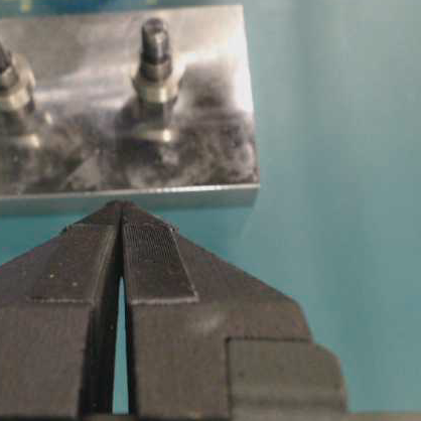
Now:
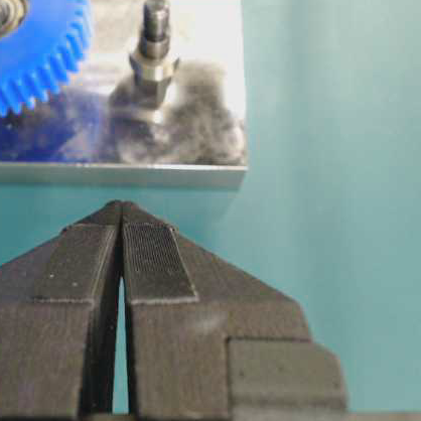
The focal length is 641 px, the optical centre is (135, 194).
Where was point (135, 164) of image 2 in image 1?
[145, 189]
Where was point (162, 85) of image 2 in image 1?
[167, 106]
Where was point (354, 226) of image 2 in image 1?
[375, 235]
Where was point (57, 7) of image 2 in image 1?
moved
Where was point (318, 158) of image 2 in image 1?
[334, 167]
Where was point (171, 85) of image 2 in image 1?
[177, 104]
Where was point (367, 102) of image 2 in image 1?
[380, 104]
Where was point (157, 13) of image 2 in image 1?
[156, 37]
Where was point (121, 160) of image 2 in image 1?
[130, 186]
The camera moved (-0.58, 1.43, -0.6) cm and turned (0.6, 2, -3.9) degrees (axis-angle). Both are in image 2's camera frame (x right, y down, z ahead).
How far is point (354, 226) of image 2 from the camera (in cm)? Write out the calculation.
Same point in image 1: (375, 235)
Lens distortion: small
Corrected for the turn = (375, 235) rotated by (-0.6, -2, 3.9) degrees = (347, 256)
Disparity in y = 256 − 226 = 30 px
Pixels from centre = 256 − 194 = 62 px
Depth = (focal length × move down − pixels from centre × move ahead) ÷ disparity = (641 × 1.43 − 62 × (-0.6)) ÷ 30 = (916.63 − (-37.2)) ÷ 30 = 953.83 ÷ 30 = 31.8 cm
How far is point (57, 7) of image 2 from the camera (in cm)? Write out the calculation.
Same point in image 1: it moved, so can't triangulate
Depth by eye ≈ 25.7 cm
